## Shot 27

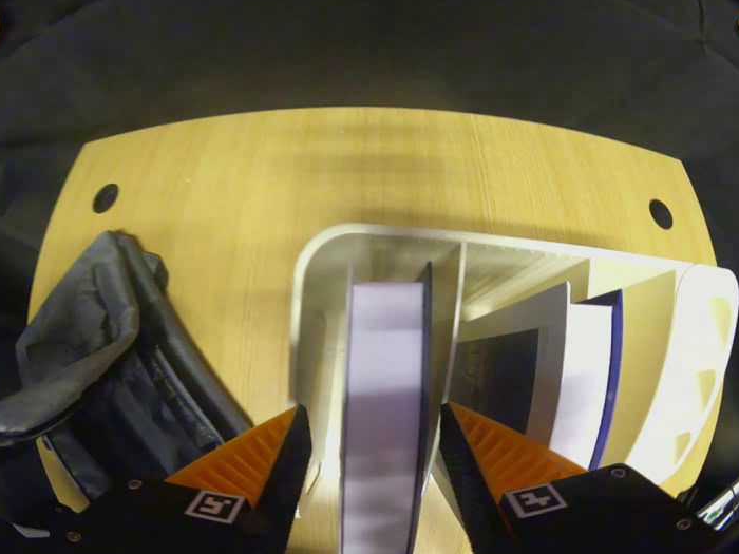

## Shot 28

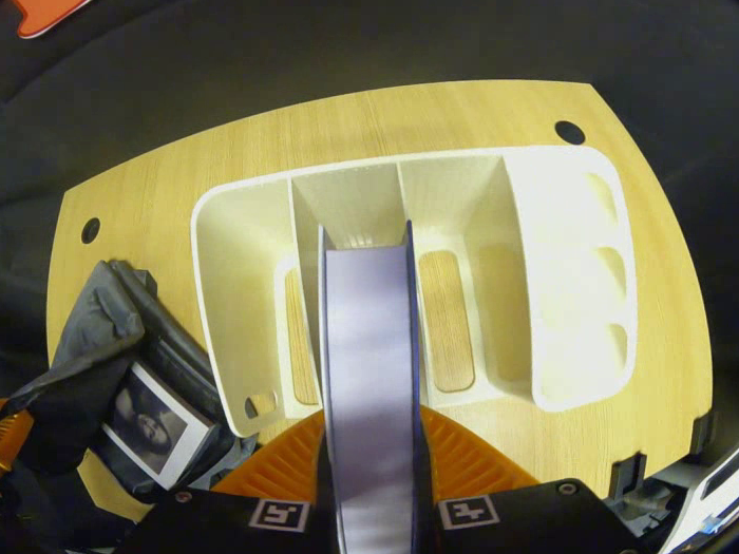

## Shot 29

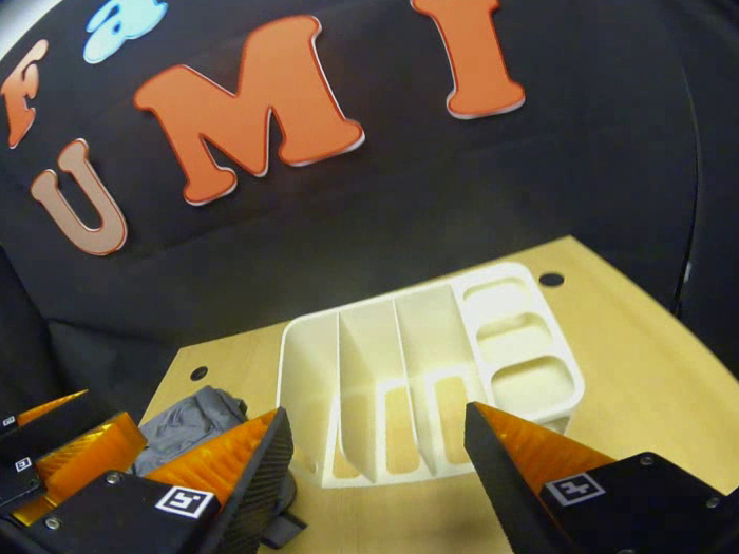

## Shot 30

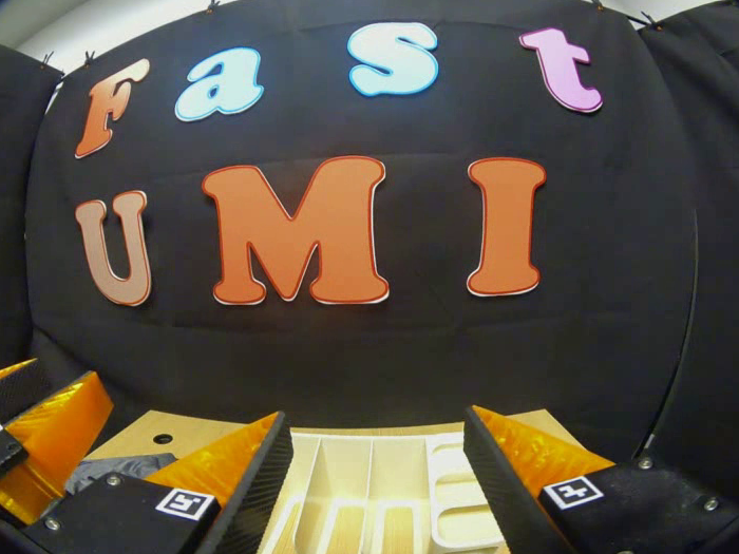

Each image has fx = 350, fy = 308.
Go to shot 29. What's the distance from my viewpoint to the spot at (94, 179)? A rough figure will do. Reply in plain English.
The spot at (94, 179) sits about 50 cm away.

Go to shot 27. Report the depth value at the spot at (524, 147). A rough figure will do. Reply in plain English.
38 cm from the camera.

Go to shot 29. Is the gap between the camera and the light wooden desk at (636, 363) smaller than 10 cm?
No.

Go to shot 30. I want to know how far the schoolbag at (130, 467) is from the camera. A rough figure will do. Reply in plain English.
Roughly 43 cm from the viewpoint.

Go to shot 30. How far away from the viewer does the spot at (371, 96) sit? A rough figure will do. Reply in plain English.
About 55 cm from the camera.

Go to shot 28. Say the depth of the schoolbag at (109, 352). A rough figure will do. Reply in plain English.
26 cm.

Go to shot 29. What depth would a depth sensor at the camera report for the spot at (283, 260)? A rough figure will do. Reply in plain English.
It's about 68 cm away.

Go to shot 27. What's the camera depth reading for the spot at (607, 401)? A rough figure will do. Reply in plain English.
Maybe 10 cm.

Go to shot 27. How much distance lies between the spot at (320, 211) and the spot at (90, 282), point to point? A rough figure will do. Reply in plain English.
30 cm

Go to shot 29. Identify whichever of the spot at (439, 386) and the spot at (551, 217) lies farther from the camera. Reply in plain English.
The spot at (551, 217) is the more distant one.

